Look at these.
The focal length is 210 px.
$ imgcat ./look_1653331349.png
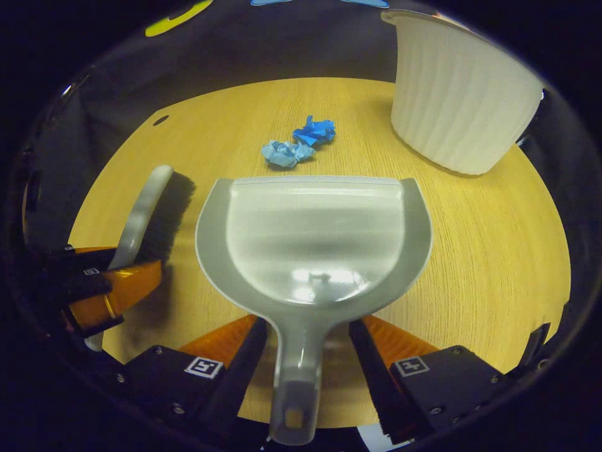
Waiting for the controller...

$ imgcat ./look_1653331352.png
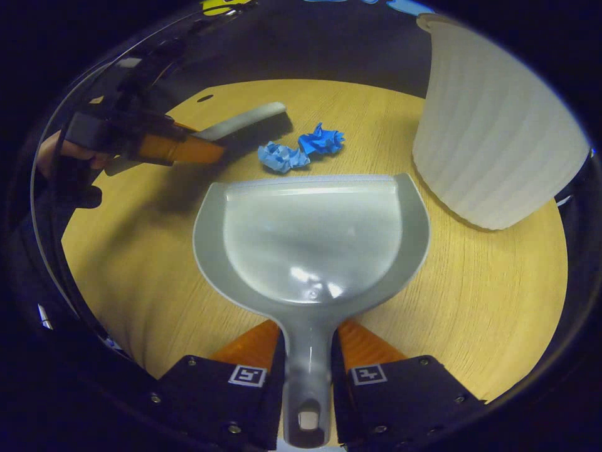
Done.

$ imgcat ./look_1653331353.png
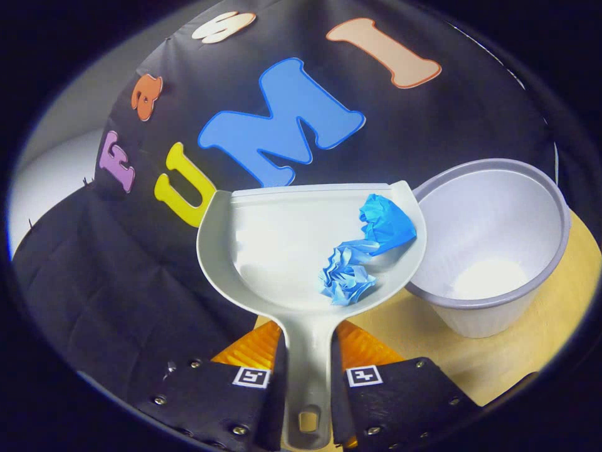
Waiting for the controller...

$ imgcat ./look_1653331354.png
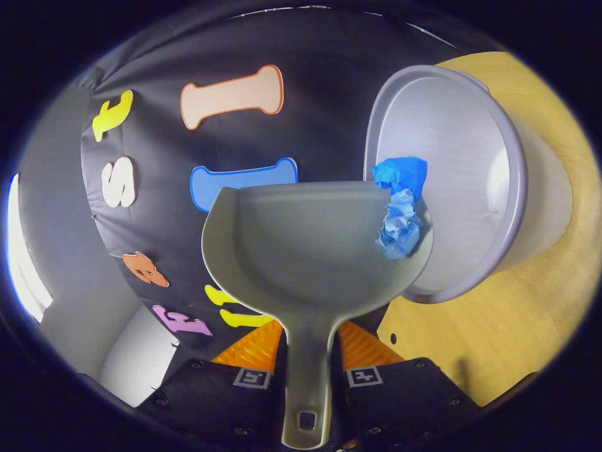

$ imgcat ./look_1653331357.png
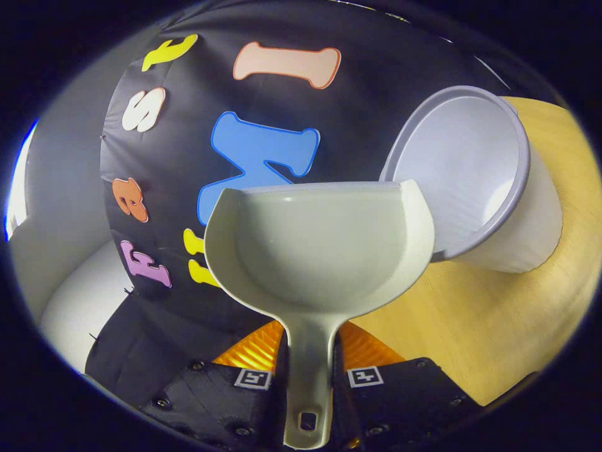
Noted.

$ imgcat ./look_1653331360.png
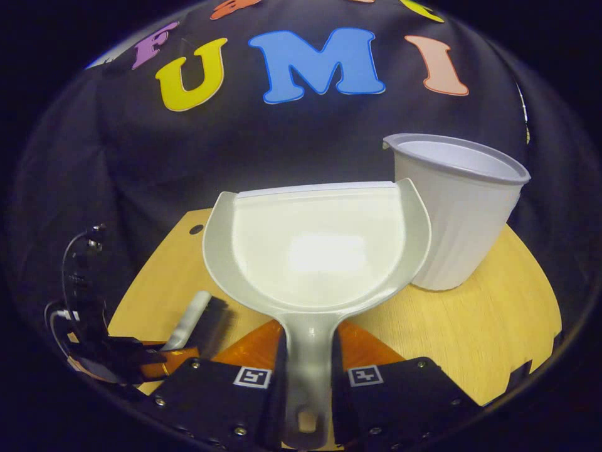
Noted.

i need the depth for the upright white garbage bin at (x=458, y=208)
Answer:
The camera is 18.0 centimetres from the upright white garbage bin at (x=458, y=208).
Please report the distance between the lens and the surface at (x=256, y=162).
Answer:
I'd say 61.6 centimetres.
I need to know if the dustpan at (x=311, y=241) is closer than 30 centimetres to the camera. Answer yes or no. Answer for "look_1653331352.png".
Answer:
Yes.
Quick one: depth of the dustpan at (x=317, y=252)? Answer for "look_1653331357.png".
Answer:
Around 16.5 centimetres.
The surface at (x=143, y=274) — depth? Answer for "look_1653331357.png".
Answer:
Roughly 78.7 centimetres from the viewpoint.
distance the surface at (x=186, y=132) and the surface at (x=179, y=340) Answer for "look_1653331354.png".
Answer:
123.5 centimetres or so.
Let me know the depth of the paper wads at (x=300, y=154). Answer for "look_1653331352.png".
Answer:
It's 20.5 centimetres away.
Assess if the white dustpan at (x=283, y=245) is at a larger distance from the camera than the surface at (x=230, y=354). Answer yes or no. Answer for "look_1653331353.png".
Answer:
Yes.
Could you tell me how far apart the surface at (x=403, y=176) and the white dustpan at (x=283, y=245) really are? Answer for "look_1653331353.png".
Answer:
It's about 51.2 centimetres.
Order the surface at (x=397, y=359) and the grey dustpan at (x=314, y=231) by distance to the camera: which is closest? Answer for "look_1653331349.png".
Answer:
It looks like the surface at (x=397, y=359) is nearer.
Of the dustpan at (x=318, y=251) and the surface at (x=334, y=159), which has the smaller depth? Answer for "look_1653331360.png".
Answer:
The dustpan at (x=318, y=251) sits closer.
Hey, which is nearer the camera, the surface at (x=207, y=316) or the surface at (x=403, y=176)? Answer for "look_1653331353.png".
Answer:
The surface at (x=403, y=176) is the nearer one.
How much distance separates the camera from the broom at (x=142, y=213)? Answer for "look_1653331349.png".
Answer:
It's about 14.6 centimetres away.
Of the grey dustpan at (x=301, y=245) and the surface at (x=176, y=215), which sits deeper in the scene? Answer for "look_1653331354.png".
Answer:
the surface at (x=176, y=215)
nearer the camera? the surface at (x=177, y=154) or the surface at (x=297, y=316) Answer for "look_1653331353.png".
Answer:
The surface at (x=297, y=316) is closer to the camera.
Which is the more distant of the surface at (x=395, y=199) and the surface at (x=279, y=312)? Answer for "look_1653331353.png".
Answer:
the surface at (x=395, y=199)
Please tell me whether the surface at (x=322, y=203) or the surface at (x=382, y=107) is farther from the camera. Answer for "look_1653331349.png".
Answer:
The surface at (x=382, y=107), by depth.
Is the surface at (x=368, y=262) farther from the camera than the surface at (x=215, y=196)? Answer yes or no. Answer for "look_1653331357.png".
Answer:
No.
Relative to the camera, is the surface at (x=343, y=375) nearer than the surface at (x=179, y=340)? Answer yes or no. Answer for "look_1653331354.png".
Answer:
Yes.
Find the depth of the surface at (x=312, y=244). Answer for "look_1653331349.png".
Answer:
That's 16.3 centimetres.
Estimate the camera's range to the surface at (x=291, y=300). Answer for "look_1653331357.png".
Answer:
About 15.0 centimetres from the camera.
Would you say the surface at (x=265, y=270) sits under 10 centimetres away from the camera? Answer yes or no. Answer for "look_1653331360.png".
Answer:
No.
